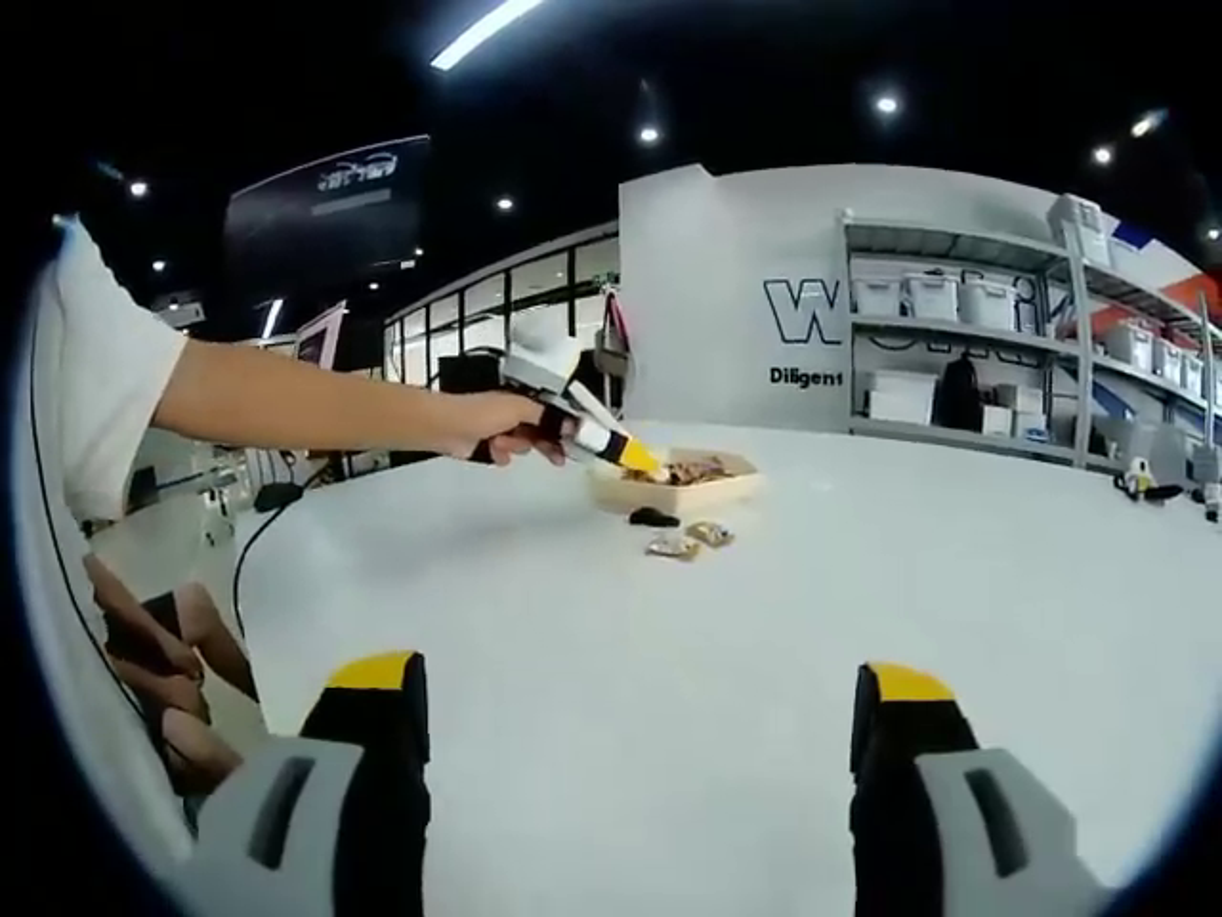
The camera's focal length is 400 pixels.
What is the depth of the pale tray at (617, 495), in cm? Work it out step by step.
True size: about 19.0 cm
Opposite edges: (589, 485), (760, 485)
Size in the image = 760 - 589 = 171 px
Distance from the camera = focal length * true size / size in the image = 400 * 19.0 / 171 = 44.4 cm
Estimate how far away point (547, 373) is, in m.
0.341
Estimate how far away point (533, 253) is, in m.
3.721
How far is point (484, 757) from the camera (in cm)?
12.7
